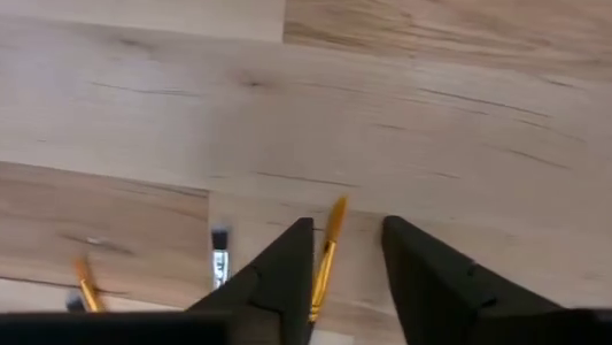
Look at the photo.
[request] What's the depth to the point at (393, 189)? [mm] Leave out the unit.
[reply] 92
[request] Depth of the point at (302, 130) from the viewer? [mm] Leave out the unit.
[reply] 90
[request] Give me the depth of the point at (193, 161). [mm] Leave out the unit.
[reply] 93
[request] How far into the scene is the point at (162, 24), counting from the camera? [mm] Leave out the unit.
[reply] 86
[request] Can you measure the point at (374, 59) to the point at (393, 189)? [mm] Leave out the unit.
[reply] 31
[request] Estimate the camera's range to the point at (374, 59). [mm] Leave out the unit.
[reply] 83
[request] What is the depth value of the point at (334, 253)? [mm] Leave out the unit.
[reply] 100
